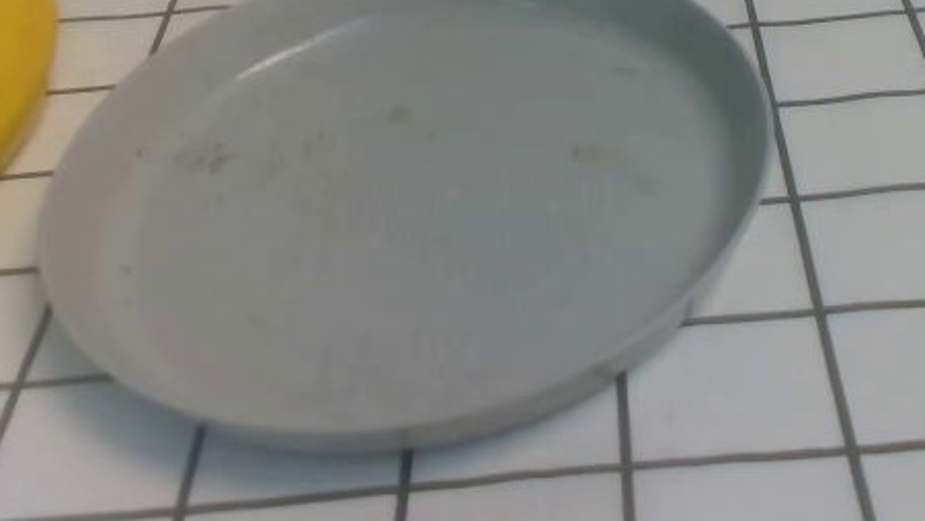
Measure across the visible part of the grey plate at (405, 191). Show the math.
True size ≈ 18.4 cm
Edges: (42, 275), (770, 129)
Size in pixels = √((770 − 42)² + (275 − 129)²) = 742 px
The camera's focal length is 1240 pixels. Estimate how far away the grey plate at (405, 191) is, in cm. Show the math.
Distance = focal length × true size / size in pixels = 1240 × 18.4 / 742 = 30.7 cm
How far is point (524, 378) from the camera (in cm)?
28.5
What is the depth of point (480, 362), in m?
0.290
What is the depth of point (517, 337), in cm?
29.4
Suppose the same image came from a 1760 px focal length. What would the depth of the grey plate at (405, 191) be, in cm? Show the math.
Distance = focal length × true size / size in pixels = 1760 × 18.4 / 742 = 43.6 cm
